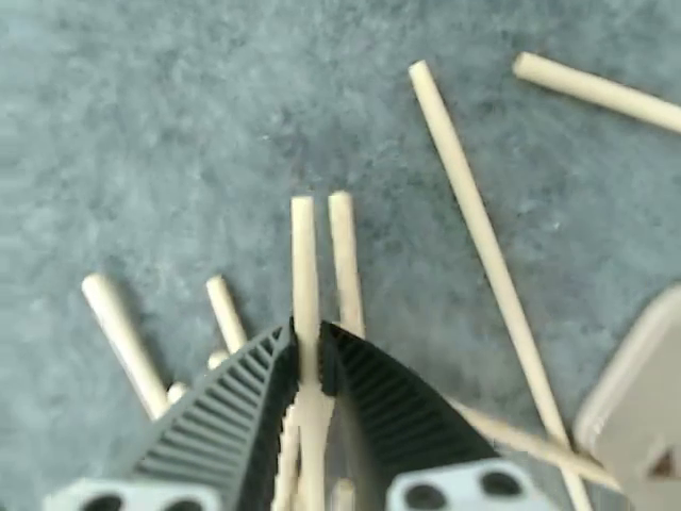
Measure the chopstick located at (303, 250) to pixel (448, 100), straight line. About 2.1 inches
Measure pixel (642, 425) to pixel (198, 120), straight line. About 6.0 inches
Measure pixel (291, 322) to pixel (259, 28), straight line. About 2.8 inches
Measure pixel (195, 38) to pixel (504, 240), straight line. About 3.8 inches
